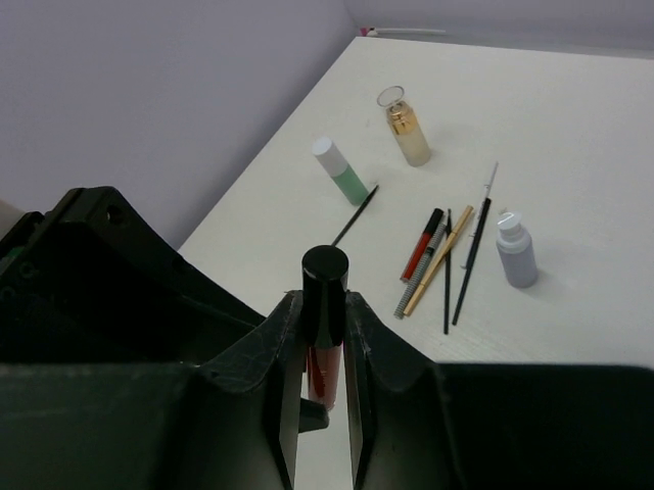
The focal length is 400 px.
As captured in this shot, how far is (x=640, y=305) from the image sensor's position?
0.360 m

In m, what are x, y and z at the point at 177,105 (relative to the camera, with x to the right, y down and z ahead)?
(-0.248, -0.234, 0.678)

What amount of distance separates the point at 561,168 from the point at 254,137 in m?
0.545

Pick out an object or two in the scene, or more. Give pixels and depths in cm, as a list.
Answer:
- grey-purple bottle [516, 255]: 36.9 cm
- tan stick [441, 257]: 47.2 cm

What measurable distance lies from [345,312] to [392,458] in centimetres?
7.2

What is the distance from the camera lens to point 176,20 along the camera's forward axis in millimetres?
626

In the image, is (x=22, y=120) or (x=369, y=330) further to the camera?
(x=22, y=120)

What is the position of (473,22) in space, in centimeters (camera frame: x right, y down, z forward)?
(24.5, -36.0, 64.9)

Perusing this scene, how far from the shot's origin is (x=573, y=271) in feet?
1.317

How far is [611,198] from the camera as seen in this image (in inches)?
16.47

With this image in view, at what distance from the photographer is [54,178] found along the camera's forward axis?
0.607 meters

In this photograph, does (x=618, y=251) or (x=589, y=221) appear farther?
(x=589, y=221)

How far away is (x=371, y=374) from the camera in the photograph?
0.241 ft

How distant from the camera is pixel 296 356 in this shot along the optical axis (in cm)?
10.3

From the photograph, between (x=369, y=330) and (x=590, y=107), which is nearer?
(x=369, y=330)

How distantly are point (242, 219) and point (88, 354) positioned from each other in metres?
0.588

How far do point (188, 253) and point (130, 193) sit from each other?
0.468 ft

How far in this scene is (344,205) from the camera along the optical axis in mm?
600
